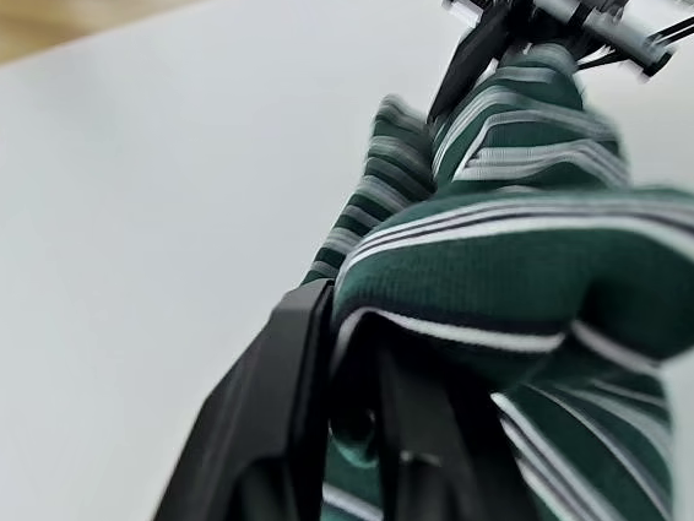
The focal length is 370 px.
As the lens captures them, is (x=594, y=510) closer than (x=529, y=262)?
No

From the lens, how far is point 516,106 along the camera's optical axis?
5.54 inches

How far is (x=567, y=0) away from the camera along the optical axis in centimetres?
18.6

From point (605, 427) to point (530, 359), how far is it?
2.79 inches

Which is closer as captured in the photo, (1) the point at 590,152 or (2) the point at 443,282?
(2) the point at 443,282

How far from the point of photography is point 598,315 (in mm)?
59

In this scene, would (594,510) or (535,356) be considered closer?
(535,356)

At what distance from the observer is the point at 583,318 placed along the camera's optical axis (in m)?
0.059

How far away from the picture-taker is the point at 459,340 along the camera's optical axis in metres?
0.060

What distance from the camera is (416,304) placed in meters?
0.062

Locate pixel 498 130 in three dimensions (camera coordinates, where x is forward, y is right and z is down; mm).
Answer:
(136, 56, -48)

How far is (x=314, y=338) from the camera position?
0.064m

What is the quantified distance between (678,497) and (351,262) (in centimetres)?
14.8

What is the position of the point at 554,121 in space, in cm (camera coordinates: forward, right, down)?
(13.4, 7.5, -5.0)

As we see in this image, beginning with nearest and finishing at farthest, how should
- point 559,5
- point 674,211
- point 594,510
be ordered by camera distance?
point 674,211 → point 594,510 → point 559,5

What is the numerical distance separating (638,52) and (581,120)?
0.092m

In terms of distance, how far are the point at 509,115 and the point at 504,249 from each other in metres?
0.101

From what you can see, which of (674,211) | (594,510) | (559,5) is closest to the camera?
(674,211)

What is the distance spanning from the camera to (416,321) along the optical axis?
0.062m

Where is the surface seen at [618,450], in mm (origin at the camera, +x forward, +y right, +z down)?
(101, 78, 54)

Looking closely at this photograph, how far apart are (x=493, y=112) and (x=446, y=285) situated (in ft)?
0.359

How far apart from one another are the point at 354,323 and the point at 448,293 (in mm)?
18

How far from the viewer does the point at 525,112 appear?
0.138 metres
